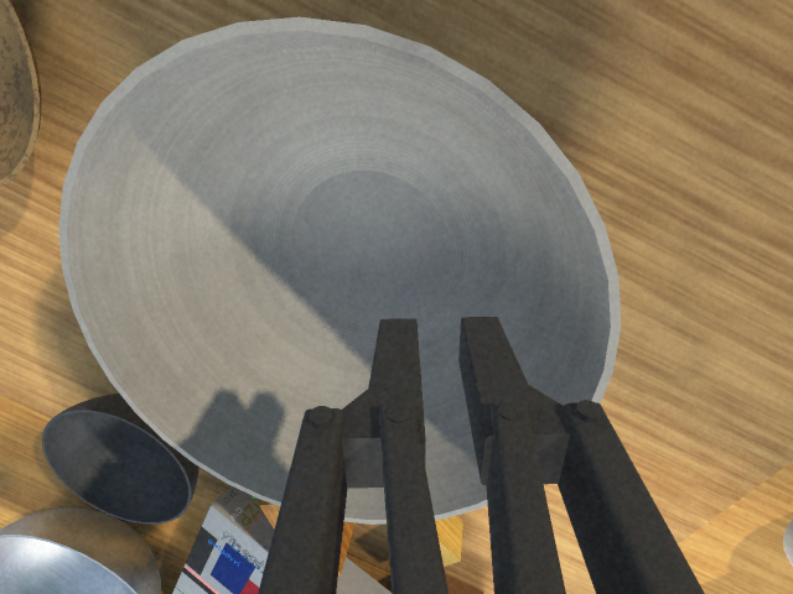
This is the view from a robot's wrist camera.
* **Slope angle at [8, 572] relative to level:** 71°
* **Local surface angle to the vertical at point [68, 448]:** 20°
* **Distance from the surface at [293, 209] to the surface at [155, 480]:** 0.228 m
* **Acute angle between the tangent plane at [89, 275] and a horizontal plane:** 82°
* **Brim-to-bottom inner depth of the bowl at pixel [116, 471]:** 0.039 m
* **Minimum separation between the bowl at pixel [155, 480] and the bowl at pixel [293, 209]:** 0.066 m
